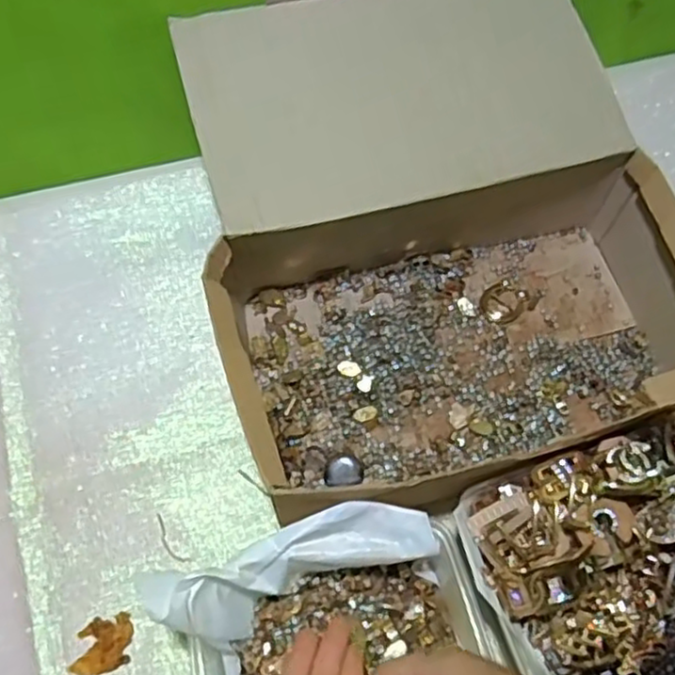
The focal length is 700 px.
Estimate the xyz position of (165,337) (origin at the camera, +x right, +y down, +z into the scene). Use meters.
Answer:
(-0.135, 0.000, 0.566)

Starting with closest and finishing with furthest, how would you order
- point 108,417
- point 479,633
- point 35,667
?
1. point 479,633
2. point 35,667
3. point 108,417

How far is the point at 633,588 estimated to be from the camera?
446 mm

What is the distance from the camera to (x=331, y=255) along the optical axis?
0.56 metres

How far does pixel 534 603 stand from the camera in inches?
16.39

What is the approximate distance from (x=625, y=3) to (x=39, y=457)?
0.64 metres

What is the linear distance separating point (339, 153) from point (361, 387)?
17.4 cm

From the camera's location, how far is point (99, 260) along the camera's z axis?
600mm

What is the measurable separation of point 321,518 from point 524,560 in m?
0.12

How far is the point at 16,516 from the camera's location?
19.61 inches

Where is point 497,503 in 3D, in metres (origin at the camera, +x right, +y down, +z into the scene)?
(0.098, 0.102, 0.423)

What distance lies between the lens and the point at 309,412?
0.53 m

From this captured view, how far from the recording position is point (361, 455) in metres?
0.51

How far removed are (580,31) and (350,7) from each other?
183mm

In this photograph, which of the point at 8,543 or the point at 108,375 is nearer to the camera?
the point at 8,543

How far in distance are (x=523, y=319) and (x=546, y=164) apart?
12.8 cm

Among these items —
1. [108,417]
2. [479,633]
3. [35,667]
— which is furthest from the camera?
[108,417]

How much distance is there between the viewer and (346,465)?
0.51m

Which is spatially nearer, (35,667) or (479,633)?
(479,633)

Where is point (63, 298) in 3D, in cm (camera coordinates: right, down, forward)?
(-21.9, -3.1, 58.3)

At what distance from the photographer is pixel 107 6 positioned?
53.2 cm

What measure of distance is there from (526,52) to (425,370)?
0.867ft

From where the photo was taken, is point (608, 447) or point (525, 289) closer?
point (608, 447)
